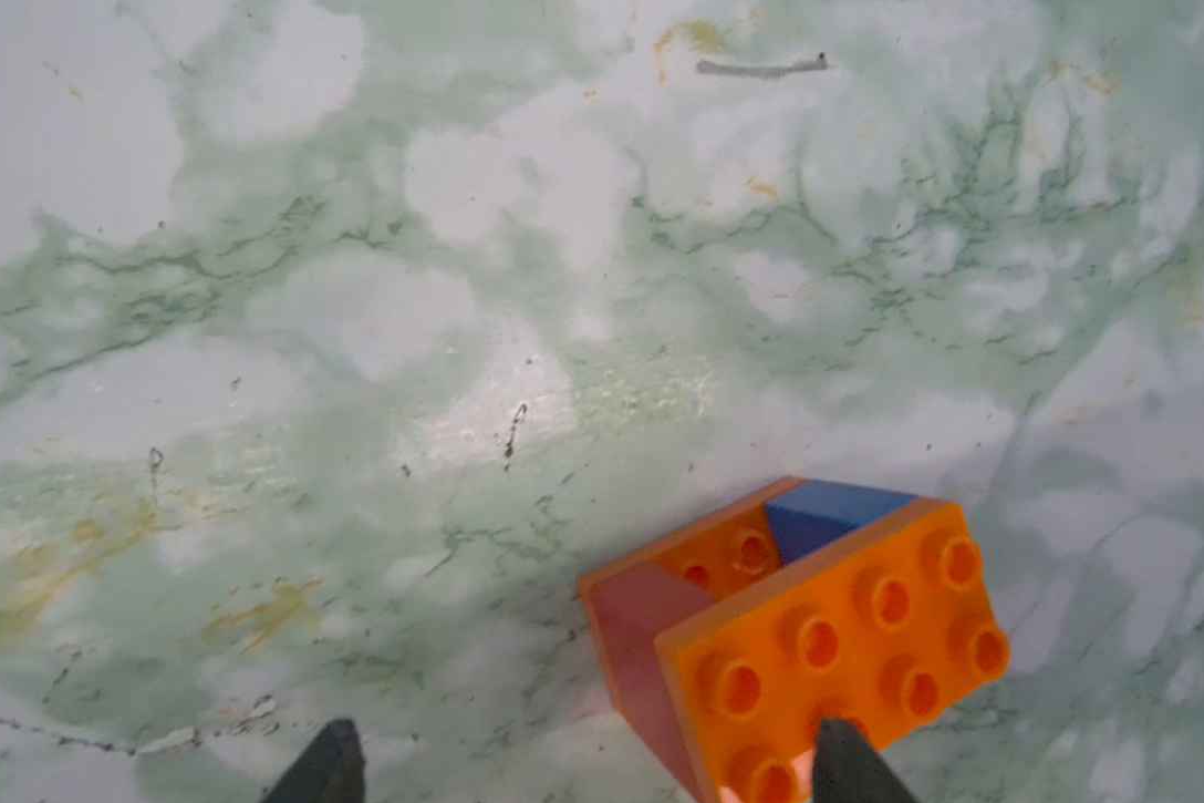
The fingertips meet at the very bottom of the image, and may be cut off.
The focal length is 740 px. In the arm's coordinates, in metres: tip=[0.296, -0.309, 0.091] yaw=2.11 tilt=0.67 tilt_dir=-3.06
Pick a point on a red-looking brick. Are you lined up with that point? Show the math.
Red-looking brick: pixel (631, 637)
Spot straight below the gripper: (459, 619)
Offset right in the picture ≈ 0.029 m
Offset up in the picture ≈ 0.000 m
Picture right, in the arm's axes = (cos(yaw), sin(yaw)) = (cos(2.11), sin(2.11)) = (-0.513, 0.858)
Picture up, in the arm's axes = (-sin(yaw), cos(yaw)) = (-0.858, -0.513)
Move = offset right × picture right + offset up × picture up = 0.029 × (-0.513, 0.858) + 0.000 × (-0.858, -0.513) = (-0.015, 0.025) m
Target = tip + move = (0.296, -0.309) + (-0.015, 0.025) = (0.281, -0.284) m
Distance to move = √((-0.015)² + 0.025²) = 0.029 m
Lined up (within 0.02 m)? 0.029 ≥ 0.02, so no
